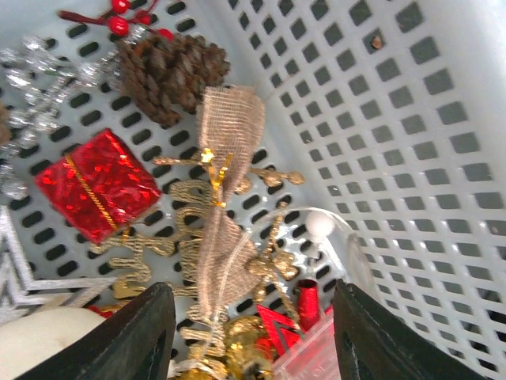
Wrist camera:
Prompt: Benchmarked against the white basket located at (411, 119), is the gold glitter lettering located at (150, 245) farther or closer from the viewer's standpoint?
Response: farther

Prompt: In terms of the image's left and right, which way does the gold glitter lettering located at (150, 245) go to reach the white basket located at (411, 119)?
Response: right

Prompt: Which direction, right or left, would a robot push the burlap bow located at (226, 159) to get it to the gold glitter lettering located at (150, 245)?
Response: left

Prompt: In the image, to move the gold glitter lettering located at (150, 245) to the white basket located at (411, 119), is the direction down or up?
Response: up

